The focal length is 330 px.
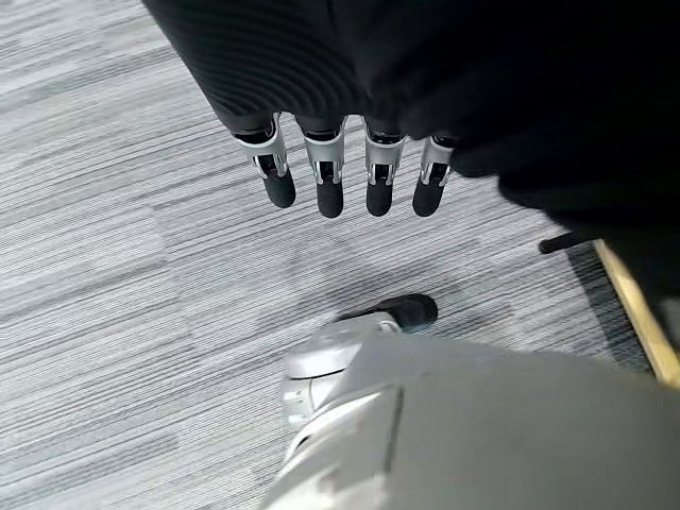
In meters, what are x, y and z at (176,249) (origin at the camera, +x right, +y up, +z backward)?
(-0.271, 0.040, -0.527)

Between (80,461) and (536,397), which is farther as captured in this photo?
(80,461)

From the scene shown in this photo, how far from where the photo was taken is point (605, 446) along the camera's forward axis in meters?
0.085

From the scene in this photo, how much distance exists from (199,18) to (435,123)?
0.158 feet

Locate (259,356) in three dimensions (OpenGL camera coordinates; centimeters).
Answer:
(-13.6, -12.7, -51.2)

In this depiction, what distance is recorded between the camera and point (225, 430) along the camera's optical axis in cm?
49.5

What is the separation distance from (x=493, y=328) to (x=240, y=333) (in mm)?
411

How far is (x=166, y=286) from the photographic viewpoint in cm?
51.8

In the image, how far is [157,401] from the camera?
0.496 meters

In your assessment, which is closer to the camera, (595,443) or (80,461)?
(595,443)

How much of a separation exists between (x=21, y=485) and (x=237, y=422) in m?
0.319

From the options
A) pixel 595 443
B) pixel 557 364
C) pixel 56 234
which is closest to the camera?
pixel 595 443

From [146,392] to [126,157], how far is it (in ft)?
1.236

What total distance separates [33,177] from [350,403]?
684 mm

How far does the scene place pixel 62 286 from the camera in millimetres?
512

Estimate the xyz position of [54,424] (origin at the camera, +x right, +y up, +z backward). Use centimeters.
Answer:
(-43.0, -22.0, -48.3)

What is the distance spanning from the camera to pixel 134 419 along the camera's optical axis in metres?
0.491

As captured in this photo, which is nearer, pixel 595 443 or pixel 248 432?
pixel 595 443

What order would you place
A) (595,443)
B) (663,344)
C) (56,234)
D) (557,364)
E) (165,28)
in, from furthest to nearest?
(56,234), (663,344), (557,364), (595,443), (165,28)

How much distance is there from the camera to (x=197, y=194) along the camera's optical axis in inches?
21.38

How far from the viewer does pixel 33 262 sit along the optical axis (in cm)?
51.5

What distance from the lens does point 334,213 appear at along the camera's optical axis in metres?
0.181

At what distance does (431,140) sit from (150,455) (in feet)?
1.891
